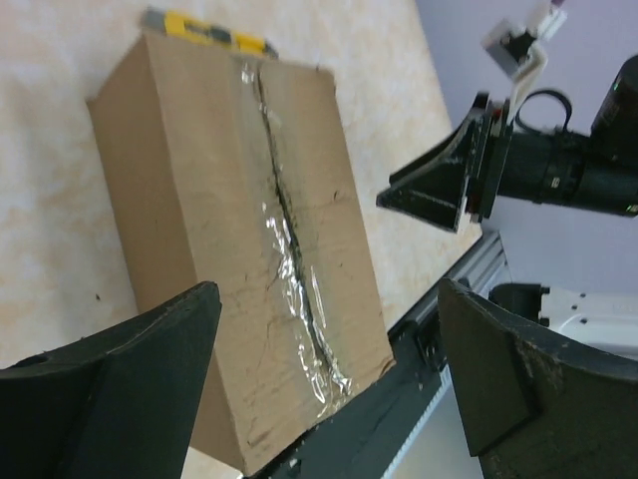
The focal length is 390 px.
1. how far forward along the approach axis is the box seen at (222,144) relative to the finger tips
Around 12.7 centimetres
2. Are my finger tips less than 61 centimetres off from the yellow utility knife? Write 1 for yes and 0 for no.
1
3. How much do the fingers need to go left or right to get in line with the box?
Left: 6.8 centimetres
